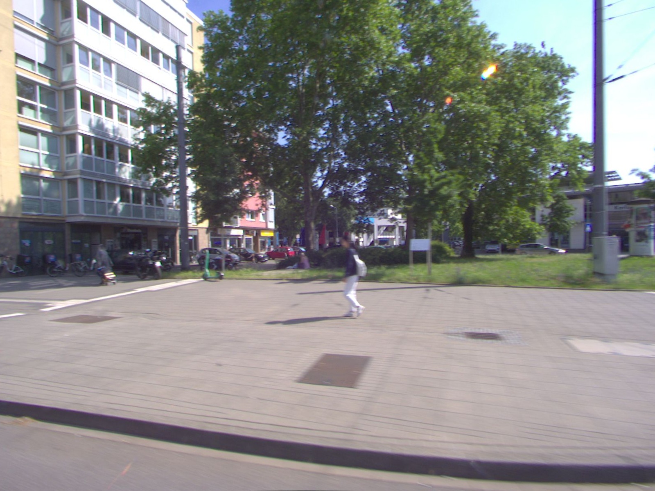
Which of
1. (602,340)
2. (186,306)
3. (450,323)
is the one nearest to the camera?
(602,340)

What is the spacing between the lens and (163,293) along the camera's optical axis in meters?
12.1

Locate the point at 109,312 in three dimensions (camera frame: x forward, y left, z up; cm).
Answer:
(925, 519, -154)

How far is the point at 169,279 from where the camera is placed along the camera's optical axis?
15840 millimetres

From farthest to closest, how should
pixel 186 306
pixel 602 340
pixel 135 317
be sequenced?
pixel 186 306 > pixel 135 317 > pixel 602 340

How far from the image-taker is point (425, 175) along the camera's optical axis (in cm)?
1495

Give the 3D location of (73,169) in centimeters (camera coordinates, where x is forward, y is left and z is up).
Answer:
(2466, 1614, 467)

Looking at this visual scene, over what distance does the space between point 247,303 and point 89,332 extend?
12.9ft

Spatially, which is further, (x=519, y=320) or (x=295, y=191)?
(x=295, y=191)

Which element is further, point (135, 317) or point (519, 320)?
point (135, 317)

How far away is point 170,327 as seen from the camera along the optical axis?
286 inches

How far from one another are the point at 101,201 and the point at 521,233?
3360 cm

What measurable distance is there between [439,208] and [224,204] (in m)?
9.30

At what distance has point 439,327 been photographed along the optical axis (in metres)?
7.31

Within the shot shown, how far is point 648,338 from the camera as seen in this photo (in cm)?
659

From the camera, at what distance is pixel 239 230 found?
44675mm

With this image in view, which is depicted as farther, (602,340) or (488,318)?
(488,318)

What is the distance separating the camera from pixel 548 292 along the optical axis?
1151 cm

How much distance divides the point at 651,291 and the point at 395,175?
15.0 meters

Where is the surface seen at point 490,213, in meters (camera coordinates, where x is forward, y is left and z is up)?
(35.98, -14.10, 2.65)

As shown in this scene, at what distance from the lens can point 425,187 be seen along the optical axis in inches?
588

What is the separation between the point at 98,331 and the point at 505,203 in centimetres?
3036

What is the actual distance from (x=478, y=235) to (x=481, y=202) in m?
2.72
